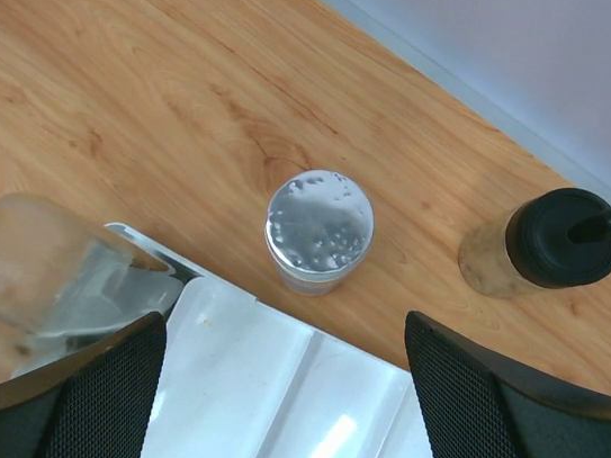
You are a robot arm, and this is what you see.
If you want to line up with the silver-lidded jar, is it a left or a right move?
right
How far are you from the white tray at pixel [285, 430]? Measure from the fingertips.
23.2 centimetres
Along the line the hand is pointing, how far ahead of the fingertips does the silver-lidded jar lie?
8.2 centimetres
